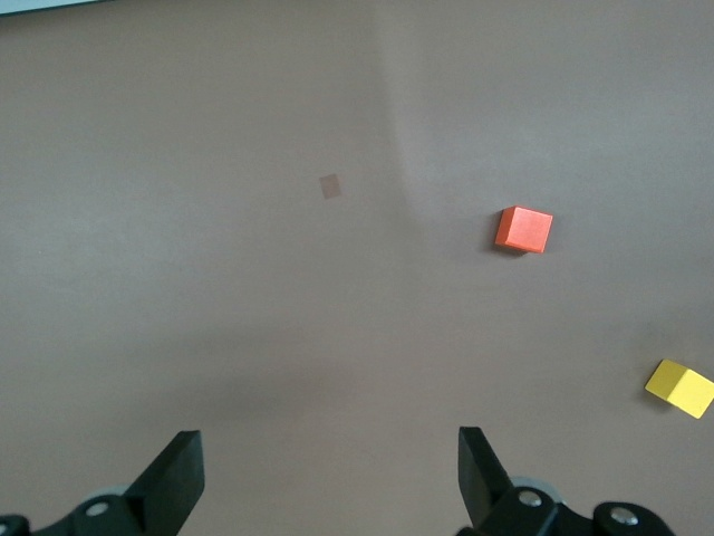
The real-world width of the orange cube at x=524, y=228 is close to 60 millimeters.
